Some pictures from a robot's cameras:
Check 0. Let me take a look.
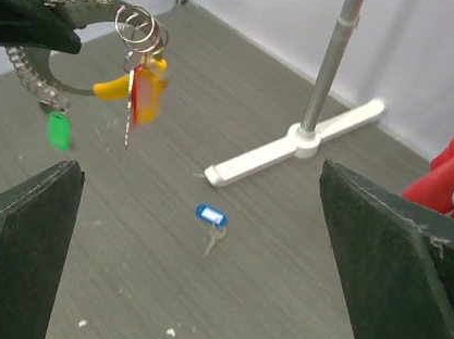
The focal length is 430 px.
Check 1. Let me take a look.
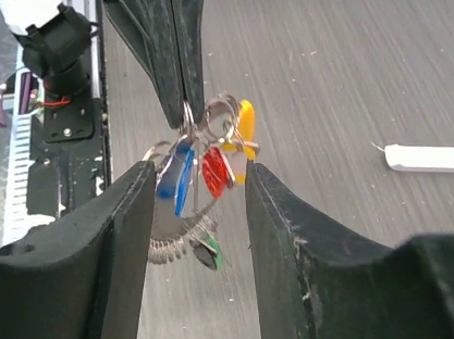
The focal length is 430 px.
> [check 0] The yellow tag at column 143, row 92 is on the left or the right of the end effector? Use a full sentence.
In the photo, the yellow tag at column 143, row 92 is found to the left of the gripper.
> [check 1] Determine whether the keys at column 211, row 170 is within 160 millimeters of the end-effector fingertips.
Yep
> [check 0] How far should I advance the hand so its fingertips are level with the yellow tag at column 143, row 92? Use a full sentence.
Measured along the approach axis, the fingertips are short of the yellow tag at column 143, row 92 by 119 millimeters.
